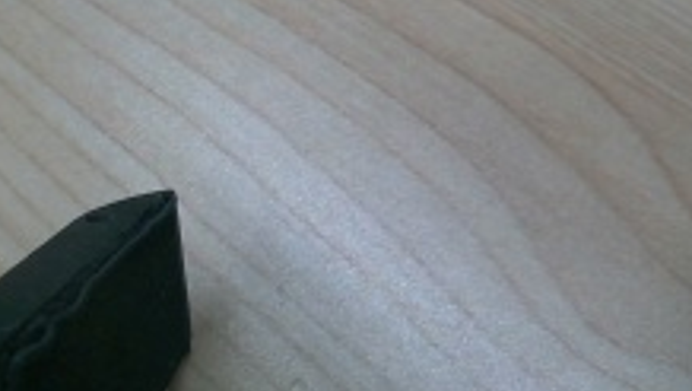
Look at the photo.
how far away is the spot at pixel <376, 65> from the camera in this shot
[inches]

4.8 inches

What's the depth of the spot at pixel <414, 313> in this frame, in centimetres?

10.1 centimetres

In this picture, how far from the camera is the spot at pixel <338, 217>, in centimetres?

11.0 centimetres

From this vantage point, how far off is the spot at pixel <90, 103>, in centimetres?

12.7 centimetres

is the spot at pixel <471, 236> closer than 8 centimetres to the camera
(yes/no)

no

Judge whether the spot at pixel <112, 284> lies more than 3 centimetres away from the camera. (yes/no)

yes

